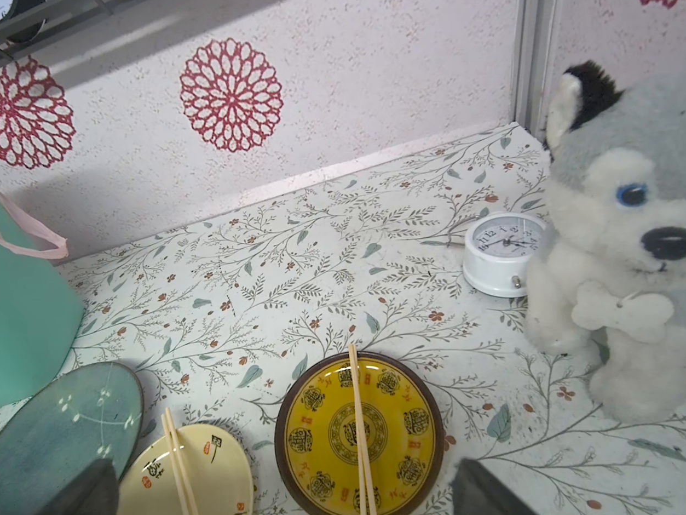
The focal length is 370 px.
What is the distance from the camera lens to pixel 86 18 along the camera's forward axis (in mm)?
423

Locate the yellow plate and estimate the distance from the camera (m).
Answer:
(311,440), 0.345 m

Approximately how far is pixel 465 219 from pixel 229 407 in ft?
1.258

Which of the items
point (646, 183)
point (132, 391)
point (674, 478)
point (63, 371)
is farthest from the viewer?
point (63, 371)

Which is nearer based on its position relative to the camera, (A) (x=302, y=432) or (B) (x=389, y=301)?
(A) (x=302, y=432)

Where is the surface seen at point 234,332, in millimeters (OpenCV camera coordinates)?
(-146, 93, 467)

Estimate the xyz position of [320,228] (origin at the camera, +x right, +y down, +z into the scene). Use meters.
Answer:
(-0.039, -0.042, 0.588)

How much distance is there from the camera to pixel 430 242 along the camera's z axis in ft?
1.708

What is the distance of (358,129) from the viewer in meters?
0.675

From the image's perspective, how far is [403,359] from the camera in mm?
399

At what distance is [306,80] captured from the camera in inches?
24.08

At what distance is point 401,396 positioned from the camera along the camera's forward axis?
362mm

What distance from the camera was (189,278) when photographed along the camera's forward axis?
0.565 meters

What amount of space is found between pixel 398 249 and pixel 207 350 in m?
0.287

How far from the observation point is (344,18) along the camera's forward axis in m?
0.571

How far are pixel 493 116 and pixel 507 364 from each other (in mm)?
470

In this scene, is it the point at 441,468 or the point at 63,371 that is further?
the point at 63,371

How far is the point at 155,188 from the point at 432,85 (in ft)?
1.732
